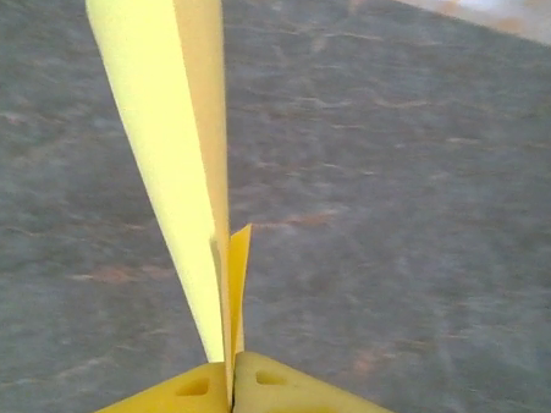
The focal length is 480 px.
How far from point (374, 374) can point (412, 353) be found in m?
0.032

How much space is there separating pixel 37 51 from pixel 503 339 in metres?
0.387

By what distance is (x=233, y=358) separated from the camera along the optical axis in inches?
3.36

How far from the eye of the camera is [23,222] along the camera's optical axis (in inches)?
10.82

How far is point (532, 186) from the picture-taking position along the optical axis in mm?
426

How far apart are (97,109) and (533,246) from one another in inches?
13.77

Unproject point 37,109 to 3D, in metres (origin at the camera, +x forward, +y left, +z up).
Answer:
(0.307, 0.159, 0.065)

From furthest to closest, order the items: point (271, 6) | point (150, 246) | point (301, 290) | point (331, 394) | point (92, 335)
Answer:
point (271, 6) → point (301, 290) → point (150, 246) → point (92, 335) → point (331, 394)

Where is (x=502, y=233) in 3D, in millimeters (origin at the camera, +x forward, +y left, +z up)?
(393, -178, -22)

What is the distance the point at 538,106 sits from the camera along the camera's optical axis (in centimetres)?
47.4

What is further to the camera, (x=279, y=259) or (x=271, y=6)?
(x=271, y=6)

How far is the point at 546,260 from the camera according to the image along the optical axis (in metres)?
0.397

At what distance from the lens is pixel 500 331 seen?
0.354 metres

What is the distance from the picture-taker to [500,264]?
1.244ft

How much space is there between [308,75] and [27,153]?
224mm

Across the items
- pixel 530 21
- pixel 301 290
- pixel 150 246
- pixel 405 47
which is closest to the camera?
pixel 150 246

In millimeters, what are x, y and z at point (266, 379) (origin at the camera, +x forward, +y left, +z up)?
(81, 2, -29)

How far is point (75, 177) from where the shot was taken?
29.7cm

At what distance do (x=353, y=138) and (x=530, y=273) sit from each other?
171 mm

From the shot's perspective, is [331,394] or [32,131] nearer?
[331,394]

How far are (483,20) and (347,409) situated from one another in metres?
0.522

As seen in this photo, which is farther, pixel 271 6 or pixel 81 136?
pixel 271 6

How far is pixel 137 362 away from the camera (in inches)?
10.46
